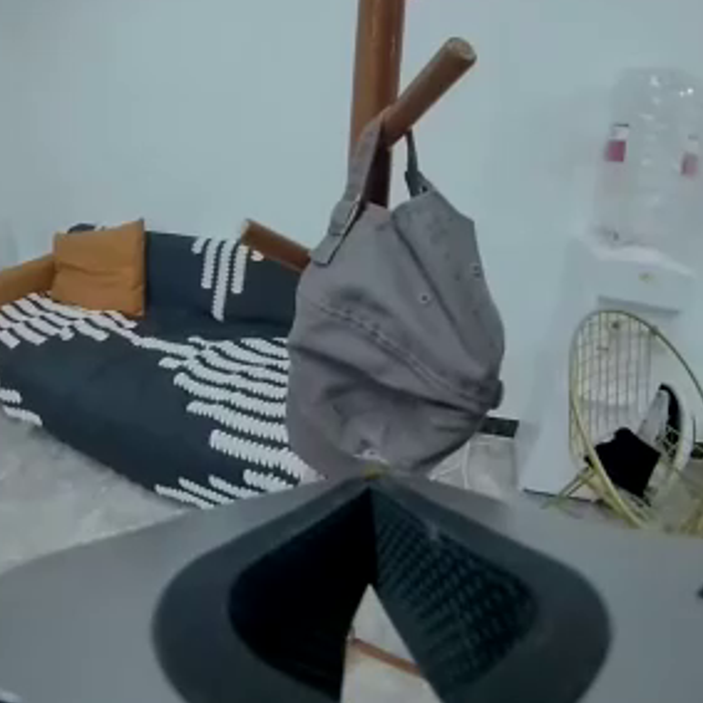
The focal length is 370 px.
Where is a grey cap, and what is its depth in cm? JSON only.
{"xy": [396, 341], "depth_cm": 19.3}
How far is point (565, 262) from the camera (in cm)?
109.0
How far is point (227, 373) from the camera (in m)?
1.060
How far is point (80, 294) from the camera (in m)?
1.333
